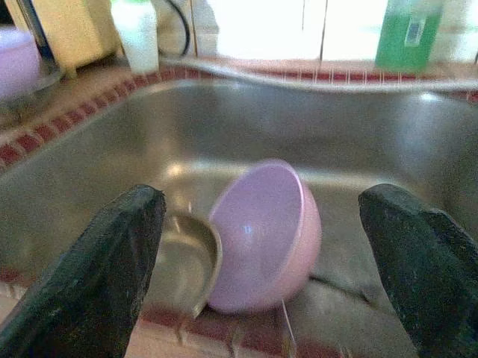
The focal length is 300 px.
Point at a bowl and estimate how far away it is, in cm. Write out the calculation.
Location: (266, 219)
Edges: (264, 310), (265, 161)
Apparent span = sqrt((265 - 264)^2 + (310 - 161)^2) = 149 px
Real span: about 14.7 cm
Depth = focal length * real span / apparent span = 300 * 14.7 / 149 = 29.6 cm
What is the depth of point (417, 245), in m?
0.071
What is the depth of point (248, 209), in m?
0.325
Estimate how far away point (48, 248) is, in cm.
27.0
